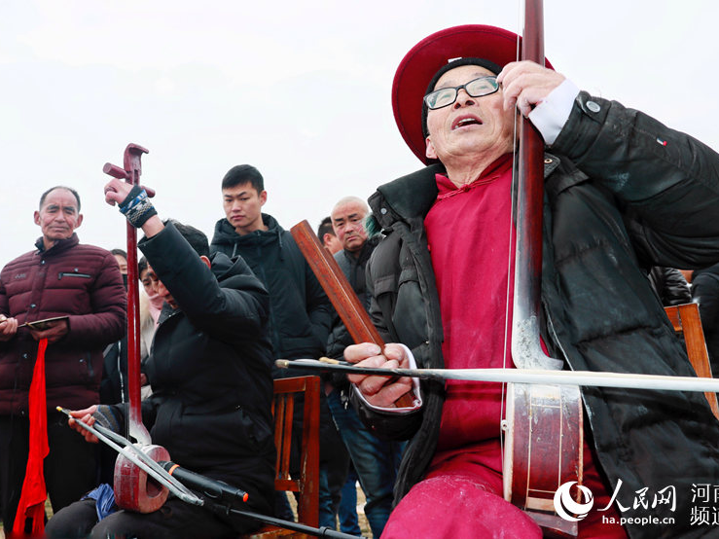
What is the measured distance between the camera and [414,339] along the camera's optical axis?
1.89 metres

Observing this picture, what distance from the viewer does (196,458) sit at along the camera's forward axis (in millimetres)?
2679

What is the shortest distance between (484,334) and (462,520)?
64 centimetres

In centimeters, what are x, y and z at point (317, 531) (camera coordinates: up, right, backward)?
(-89, -14, -206)

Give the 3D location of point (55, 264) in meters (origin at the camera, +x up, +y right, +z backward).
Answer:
(0.04, -2.14, -4.30)

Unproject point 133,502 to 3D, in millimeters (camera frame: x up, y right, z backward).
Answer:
(-900, -871, -2353)

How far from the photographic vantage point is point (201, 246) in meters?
3.24

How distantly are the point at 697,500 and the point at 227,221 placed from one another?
3653 millimetres

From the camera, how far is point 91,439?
3059 millimetres

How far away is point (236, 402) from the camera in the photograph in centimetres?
283

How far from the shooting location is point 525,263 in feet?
4.76

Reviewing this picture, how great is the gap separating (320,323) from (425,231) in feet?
7.58

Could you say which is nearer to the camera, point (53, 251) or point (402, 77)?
point (402, 77)

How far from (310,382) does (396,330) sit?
1279 millimetres

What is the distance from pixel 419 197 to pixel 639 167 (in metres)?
0.81

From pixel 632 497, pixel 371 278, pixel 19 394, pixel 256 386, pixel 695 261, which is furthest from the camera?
pixel 19 394

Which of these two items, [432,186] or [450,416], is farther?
[432,186]

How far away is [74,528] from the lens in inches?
107

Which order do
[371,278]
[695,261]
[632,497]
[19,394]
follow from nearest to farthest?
[632,497] < [695,261] < [371,278] < [19,394]

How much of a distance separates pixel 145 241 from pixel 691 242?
6.96ft

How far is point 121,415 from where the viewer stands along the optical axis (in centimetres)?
301

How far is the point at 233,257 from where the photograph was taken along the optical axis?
12.5ft

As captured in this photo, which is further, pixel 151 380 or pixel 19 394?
pixel 19 394
